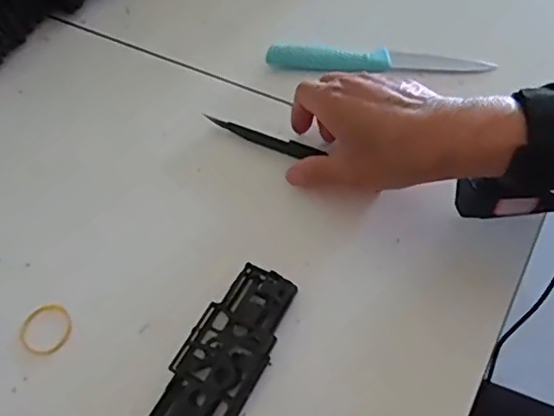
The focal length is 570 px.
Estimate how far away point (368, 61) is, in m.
0.452
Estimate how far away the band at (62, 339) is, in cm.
35.5
